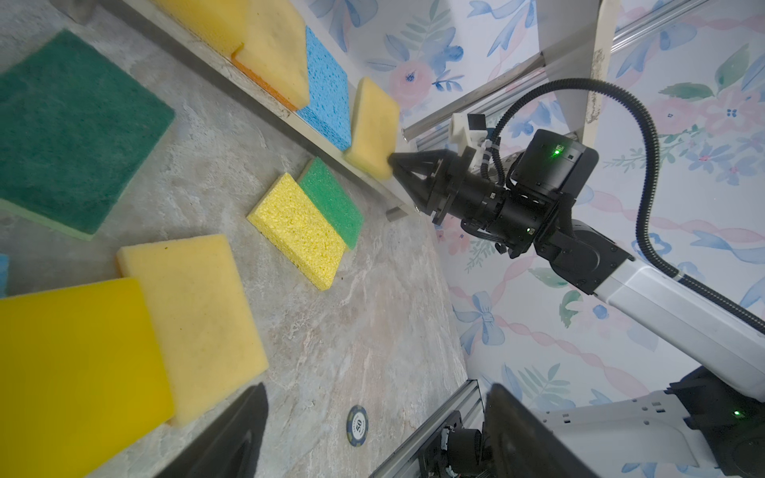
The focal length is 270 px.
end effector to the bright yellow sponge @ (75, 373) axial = 0.032 m
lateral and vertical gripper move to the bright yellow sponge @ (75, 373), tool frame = Left by 0.147 m; down by 0.024 m
